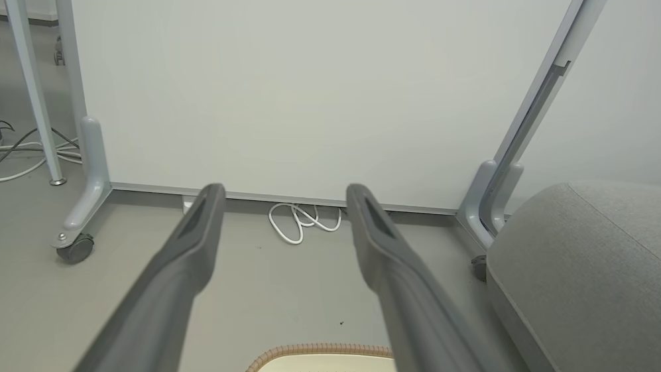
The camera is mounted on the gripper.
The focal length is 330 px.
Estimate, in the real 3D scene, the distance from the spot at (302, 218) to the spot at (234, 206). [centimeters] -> 18.7 centimeters
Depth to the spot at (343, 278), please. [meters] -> 0.737 meters
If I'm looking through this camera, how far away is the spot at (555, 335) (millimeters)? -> 524 millimeters
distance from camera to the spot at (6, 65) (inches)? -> 54.1 inches
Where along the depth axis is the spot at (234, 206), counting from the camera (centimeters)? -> 85.5 centimeters
